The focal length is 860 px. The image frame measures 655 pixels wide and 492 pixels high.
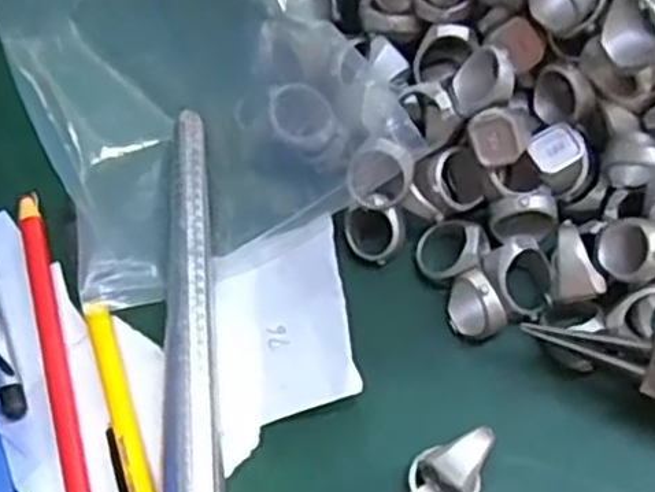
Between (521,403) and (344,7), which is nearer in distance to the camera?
(521,403)

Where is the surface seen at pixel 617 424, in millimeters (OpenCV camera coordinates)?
(106, 65, 302)

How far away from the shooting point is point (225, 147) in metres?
0.352

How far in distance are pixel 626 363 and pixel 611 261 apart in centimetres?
3.9

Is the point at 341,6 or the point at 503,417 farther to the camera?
the point at 341,6

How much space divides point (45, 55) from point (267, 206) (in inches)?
4.78

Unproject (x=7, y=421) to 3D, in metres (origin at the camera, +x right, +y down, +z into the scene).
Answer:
(-0.117, 0.064, 0.313)

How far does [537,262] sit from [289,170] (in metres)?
0.101

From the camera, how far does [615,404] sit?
0.305 metres

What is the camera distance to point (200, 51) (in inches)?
14.79

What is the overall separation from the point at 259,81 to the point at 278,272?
8.2 cm

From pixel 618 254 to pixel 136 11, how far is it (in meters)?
0.228

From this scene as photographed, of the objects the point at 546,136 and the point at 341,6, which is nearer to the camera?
the point at 546,136

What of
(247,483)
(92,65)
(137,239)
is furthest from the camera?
(92,65)

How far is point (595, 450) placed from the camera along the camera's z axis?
0.297 m

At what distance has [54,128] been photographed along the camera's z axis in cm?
35.4

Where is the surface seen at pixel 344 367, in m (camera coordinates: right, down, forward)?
(0.006, 0.043, 0.298)

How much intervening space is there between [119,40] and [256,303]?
0.446 ft

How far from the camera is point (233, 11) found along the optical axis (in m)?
0.379

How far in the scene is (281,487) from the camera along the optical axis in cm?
29.9

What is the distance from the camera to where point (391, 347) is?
0.321m

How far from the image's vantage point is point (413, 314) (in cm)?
32.6

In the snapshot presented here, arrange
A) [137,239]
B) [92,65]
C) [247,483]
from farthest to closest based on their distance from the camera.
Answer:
1. [92,65]
2. [137,239]
3. [247,483]
